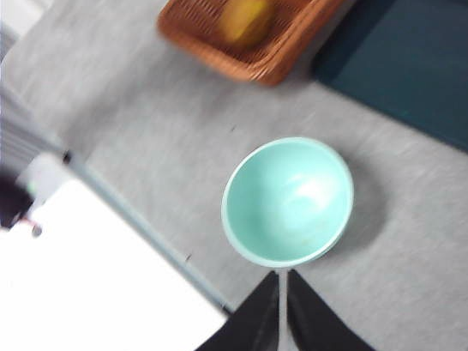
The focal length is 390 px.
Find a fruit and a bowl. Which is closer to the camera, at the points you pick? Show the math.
Fruit: pixel (246, 17), depth ≈ 43.9 cm
Bowl: pixel (286, 206), depth ≈ 39.2 cm
Comparison: 39.2 < 43.9
Answer: bowl
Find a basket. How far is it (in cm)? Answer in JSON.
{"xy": [187, 20], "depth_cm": 49.6}
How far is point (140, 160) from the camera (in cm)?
48.4
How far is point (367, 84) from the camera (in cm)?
41.2
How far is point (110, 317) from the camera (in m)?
0.414
